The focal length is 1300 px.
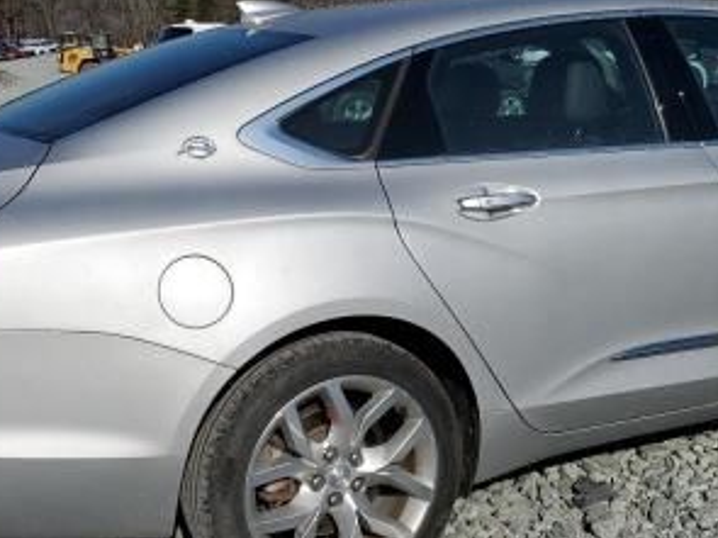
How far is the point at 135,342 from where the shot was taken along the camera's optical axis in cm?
311

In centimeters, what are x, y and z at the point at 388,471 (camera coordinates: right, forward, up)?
(8, 348, -54)

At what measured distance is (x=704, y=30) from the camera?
13.5 feet

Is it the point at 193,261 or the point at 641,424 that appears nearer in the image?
the point at 193,261

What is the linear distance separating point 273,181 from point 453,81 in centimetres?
67

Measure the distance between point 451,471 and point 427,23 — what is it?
1.28 m

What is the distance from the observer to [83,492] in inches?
125

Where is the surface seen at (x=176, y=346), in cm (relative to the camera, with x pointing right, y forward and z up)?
(-43, 313, -19)

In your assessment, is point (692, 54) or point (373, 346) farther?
point (692, 54)

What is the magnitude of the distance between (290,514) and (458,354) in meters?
0.62

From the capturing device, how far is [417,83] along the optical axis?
143 inches

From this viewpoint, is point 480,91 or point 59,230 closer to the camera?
point 59,230

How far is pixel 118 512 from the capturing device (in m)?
3.22

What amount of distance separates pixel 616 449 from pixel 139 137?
2.12m

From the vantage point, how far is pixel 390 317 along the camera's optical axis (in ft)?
11.1

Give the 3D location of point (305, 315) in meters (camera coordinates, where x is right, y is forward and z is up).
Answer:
(-0.13, 3.26, -0.12)

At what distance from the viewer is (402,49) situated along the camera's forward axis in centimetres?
366

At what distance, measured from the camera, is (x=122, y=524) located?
3240 millimetres

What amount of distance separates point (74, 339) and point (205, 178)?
53 cm

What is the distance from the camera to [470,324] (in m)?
3.51

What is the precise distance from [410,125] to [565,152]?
0.48 m
